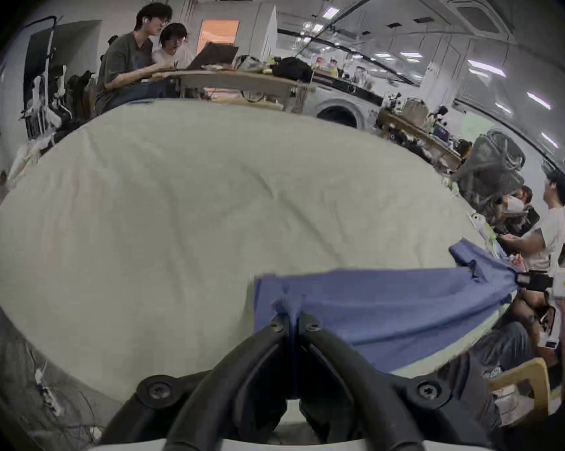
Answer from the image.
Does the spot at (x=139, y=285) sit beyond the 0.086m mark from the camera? yep
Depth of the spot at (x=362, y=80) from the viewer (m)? 1.081m
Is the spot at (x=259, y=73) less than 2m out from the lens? yep
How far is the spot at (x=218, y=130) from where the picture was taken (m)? 0.463m
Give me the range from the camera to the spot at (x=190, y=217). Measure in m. 0.226m
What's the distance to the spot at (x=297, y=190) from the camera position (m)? 0.322m
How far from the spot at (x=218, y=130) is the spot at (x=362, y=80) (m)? 1.319m
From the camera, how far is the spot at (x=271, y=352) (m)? 0.072m
